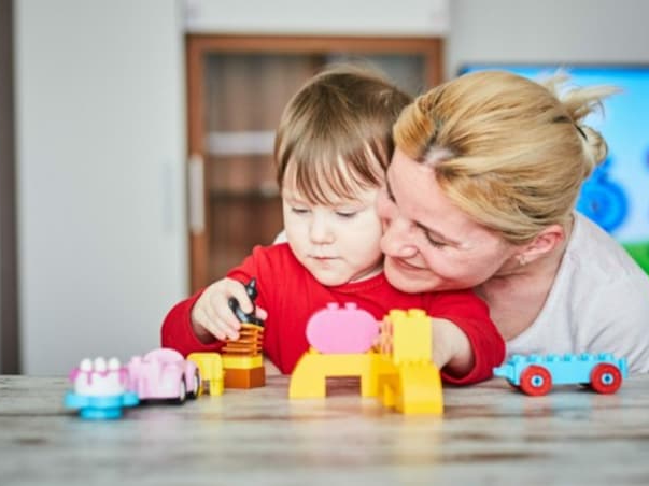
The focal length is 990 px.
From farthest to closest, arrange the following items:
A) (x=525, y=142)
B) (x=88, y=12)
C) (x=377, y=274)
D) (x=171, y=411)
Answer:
(x=88, y=12), (x=377, y=274), (x=525, y=142), (x=171, y=411)

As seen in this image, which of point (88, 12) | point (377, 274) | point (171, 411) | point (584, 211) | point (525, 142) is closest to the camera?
point (171, 411)

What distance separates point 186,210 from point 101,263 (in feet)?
1.19

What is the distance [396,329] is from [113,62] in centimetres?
280

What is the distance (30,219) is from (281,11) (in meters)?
1.17

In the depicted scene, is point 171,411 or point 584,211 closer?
point 171,411

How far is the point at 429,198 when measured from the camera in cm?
118

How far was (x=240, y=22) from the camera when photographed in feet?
11.7

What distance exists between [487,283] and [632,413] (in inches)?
21.1

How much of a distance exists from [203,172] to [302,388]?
2696 mm

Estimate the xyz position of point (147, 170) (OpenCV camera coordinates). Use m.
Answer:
(-0.63, -0.26, 3.57)

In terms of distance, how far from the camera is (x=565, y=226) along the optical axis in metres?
1.39

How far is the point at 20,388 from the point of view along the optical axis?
111cm

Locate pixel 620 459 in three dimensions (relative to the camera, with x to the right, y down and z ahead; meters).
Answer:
(0.22, 0.16, 0.73)

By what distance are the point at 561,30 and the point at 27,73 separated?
6.93 feet

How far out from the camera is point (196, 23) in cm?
356

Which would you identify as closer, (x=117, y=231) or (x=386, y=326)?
(x=386, y=326)

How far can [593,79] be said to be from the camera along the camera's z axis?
367cm

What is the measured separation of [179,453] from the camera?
2.50 ft

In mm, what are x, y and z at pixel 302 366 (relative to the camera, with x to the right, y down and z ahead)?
(-23, 131, 1060)

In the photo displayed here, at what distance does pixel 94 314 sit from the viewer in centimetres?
358

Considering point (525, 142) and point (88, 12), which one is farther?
point (88, 12)

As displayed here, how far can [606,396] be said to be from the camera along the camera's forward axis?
3.42 ft
